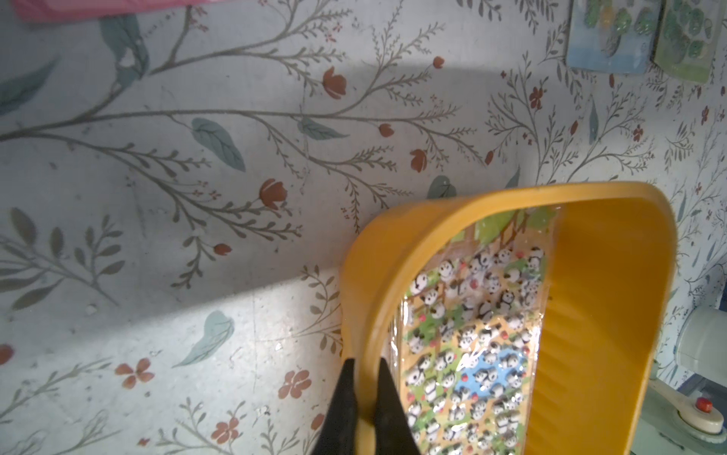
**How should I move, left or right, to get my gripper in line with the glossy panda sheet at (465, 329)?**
right

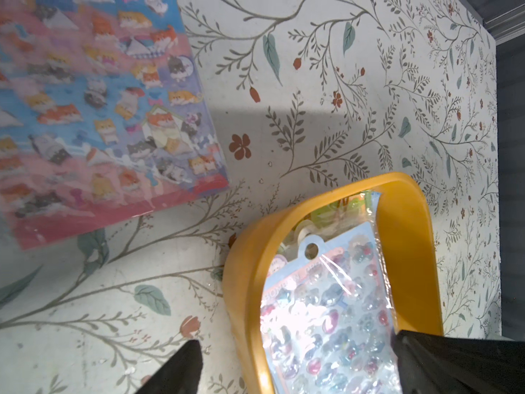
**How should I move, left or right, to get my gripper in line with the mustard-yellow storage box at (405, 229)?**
right

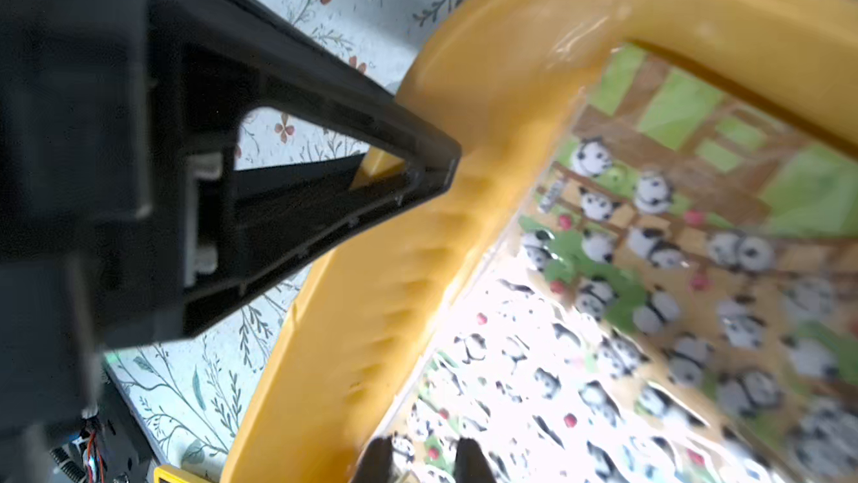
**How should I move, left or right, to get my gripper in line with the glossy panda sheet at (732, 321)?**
right

